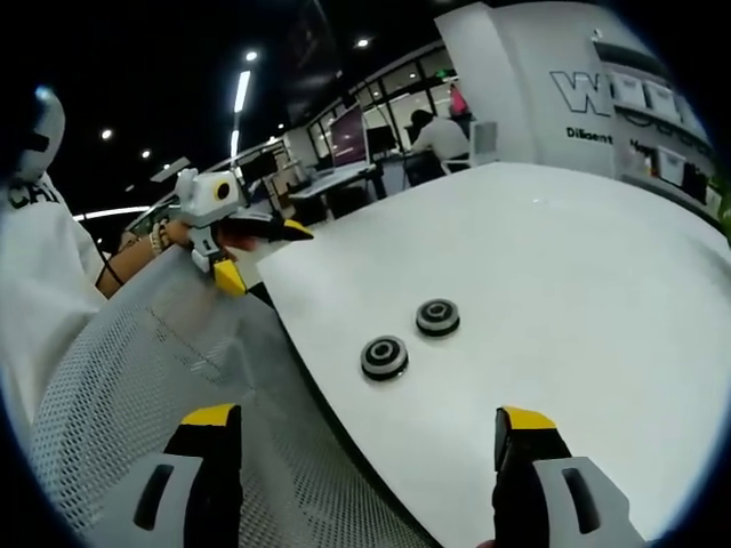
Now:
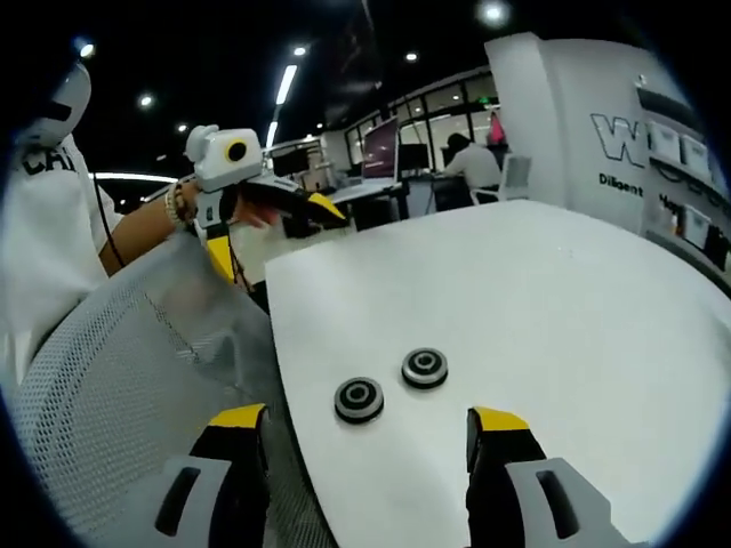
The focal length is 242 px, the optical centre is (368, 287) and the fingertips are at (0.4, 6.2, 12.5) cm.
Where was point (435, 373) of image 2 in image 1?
[448, 319]
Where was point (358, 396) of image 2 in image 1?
[383, 353]
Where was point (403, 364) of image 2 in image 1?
[417, 316]
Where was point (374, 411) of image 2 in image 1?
[400, 364]
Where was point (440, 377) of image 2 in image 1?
[453, 323]
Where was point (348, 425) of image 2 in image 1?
[377, 382]
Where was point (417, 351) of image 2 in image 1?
[428, 302]
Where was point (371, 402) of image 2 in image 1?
[396, 356]
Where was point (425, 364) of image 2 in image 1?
[437, 313]
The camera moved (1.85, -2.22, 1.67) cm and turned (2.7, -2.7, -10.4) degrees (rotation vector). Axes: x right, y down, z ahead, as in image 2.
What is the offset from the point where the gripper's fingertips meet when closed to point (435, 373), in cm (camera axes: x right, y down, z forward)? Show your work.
Match in image 1: (448, 319)
Lens distortion: too large to triangulate
Estimated depth ≈ 19.7 cm
Right of the camera ≈ 5.9 cm
Down from the camera ≈ 7.5 cm
From the fingertips = (right, down, depth) − fingertips = (5.9, 7.5, 19.7) − (0.4, 6.2, 12.5) = (5.5, 1.3, 7.2) cm
If I closed now, would that point be between the fingertips? no
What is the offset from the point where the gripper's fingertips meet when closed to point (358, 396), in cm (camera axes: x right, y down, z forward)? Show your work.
Match in image 1: (383, 353)
Lens distortion: too large to triangulate
Estimated depth ≈ 19.0 cm
Right of the camera ≈ -0.9 cm
Down from the camera ≈ 9.2 cm
From the fingertips = (right, down, depth) − fingertips = (-0.9, 9.2, 19.0) − (0.4, 6.2, 12.5) = (-1.3, 3.0, 6.5) cm
If I closed now, would that point be between the fingertips? no
